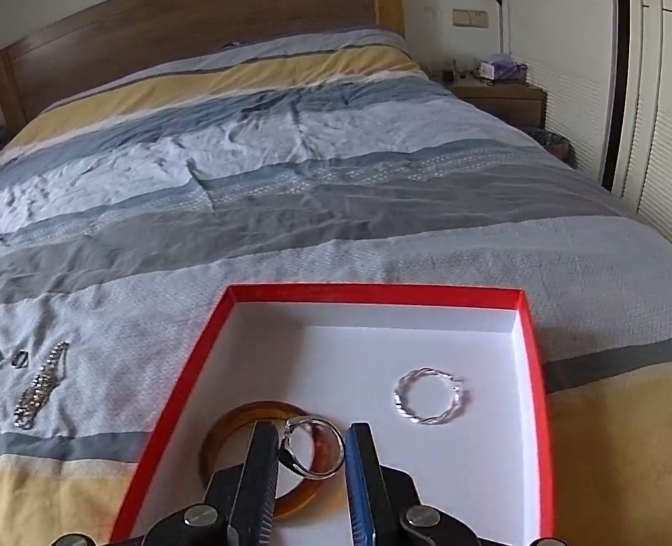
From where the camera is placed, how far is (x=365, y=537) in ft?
0.226

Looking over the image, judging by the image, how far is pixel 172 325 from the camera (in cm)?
32.6

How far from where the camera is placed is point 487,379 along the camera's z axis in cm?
25.2

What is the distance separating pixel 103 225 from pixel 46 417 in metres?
0.335

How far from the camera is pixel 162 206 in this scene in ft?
1.769

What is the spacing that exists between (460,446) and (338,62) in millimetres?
1318

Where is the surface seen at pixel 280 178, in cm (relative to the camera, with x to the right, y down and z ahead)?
(-7.3, -12.8, 56.0)

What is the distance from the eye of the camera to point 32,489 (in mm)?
206

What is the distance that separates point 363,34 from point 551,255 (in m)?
1.356

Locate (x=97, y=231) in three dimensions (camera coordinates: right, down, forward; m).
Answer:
(-0.322, -0.065, 0.513)

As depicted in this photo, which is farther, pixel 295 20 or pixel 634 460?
pixel 295 20

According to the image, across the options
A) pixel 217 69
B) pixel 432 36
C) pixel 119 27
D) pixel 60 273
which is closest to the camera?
pixel 60 273

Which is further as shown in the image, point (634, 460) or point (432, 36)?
point (432, 36)

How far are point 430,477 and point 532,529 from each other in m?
0.064

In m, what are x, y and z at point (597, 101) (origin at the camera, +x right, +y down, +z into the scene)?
(0.889, -0.609, 1.171)

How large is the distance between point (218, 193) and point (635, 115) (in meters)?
1.255

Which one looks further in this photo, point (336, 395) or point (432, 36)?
point (432, 36)

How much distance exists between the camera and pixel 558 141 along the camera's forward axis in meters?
1.421

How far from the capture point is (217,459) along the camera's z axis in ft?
0.739

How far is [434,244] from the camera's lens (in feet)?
1.255

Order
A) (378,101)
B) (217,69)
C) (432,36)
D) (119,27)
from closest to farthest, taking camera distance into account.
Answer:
(378,101)
(217,69)
(119,27)
(432,36)

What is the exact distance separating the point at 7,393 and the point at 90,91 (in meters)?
1.451

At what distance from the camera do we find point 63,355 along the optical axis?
0.311 meters
